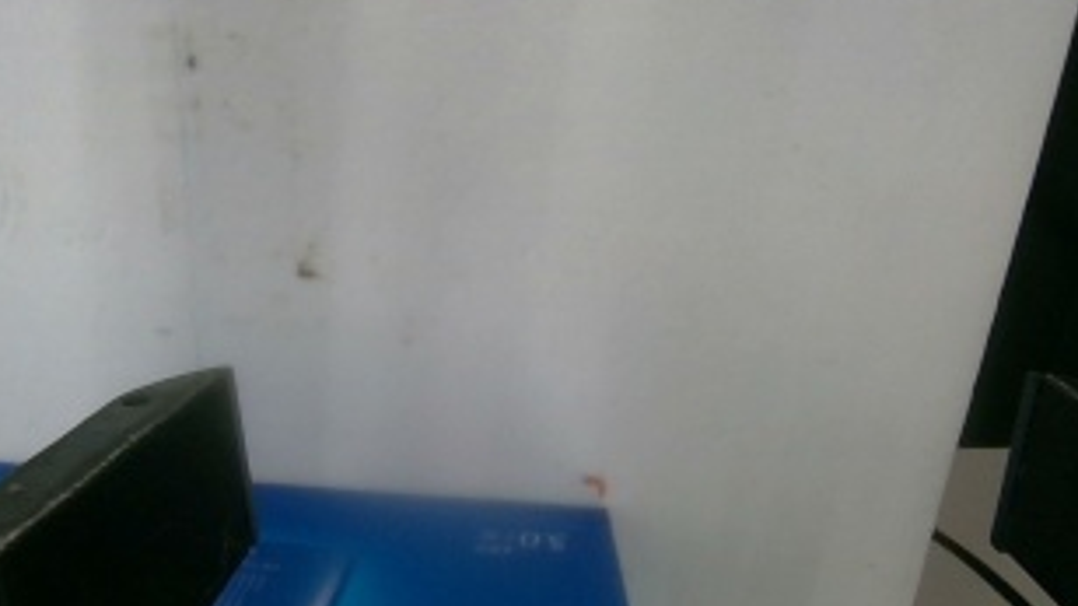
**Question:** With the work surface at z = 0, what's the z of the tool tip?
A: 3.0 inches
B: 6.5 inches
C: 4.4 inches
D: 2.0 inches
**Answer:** B

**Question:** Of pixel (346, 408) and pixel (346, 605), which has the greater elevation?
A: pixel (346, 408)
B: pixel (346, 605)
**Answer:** B

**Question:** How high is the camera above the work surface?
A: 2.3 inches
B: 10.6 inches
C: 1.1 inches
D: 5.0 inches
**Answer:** B

